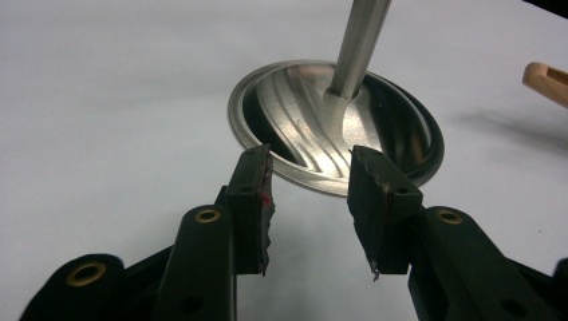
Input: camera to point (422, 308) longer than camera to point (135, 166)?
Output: No.
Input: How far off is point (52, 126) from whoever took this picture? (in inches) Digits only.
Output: 6.3
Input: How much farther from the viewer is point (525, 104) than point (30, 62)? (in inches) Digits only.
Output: 1.9
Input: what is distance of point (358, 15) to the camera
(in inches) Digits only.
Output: 6.0
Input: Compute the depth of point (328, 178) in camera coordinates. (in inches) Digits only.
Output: 6.0
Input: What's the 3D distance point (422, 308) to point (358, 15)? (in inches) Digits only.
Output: 5.5
